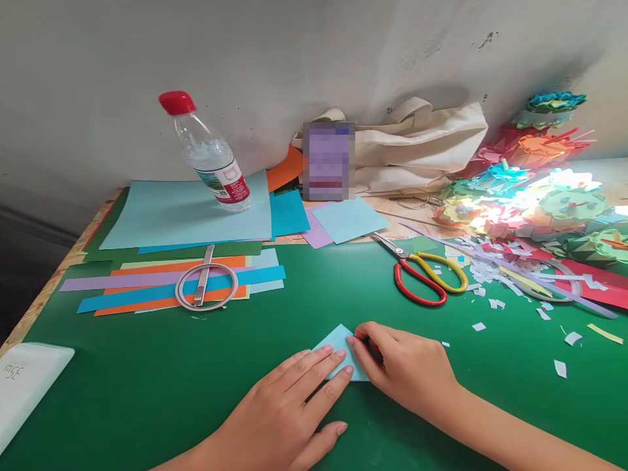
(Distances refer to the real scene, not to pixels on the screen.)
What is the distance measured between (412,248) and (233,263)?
0.289 metres

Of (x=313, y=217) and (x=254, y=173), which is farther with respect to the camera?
(x=254, y=173)

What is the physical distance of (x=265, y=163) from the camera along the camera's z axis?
425 millimetres

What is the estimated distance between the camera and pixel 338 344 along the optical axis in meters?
0.256

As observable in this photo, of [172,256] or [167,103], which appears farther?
[172,256]

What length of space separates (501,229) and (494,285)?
0.373 feet

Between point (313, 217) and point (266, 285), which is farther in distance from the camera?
point (313, 217)

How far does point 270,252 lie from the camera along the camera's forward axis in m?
0.338

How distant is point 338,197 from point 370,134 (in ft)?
0.478

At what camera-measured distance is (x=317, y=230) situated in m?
0.369

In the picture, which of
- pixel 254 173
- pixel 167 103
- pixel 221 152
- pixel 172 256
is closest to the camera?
pixel 167 103

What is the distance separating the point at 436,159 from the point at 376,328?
350mm

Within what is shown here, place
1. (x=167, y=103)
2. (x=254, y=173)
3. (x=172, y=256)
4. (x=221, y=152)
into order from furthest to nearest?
(x=254, y=173)
(x=172, y=256)
(x=221, y=152)
(x=167, y=103)

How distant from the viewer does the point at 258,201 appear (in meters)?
0.402

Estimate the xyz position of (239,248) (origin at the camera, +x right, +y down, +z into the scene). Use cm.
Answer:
(-12.7, 3.0, 34.1)

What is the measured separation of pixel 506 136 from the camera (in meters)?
0.379

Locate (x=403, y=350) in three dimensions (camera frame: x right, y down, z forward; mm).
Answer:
(84, 146, 206)

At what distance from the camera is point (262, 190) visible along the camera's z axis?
417mm

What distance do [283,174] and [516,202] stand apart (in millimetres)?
390

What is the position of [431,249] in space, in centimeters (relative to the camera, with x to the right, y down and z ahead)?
(18.3, 3.0, 34.4)

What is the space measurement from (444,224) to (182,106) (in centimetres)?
43.0

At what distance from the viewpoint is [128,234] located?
0.367 metres

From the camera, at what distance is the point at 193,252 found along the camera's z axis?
13.13 inches
